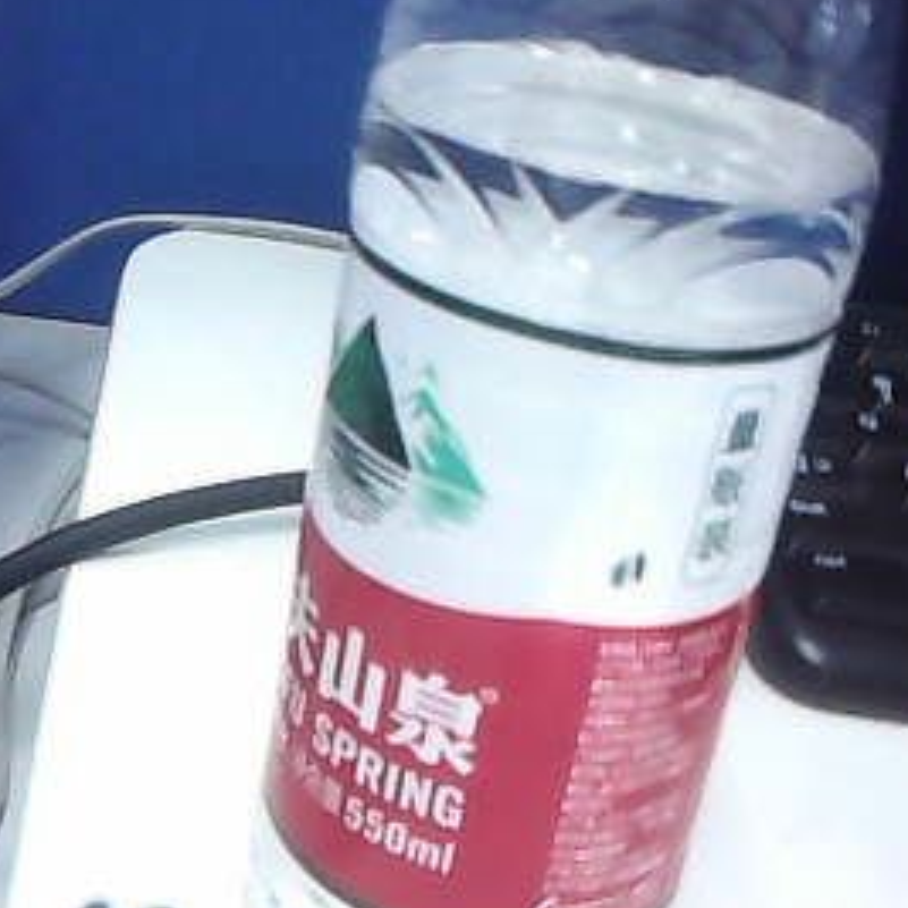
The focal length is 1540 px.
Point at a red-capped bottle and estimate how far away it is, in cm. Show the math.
Position in the image: (624, 147)
Endpoints: (355, 253), (833, 322)
Size in pixels = √((833 − 355)² + (322 − 253)²) = 483 px
Real size ≈ 5.6 cm
Distance = focal length × real size ÷ size in pixels = 1540 × 5.6 ÷ 483 = 17.9 cm
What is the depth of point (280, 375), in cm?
42.1
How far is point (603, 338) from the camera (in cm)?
17.3
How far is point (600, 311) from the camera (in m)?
0.172
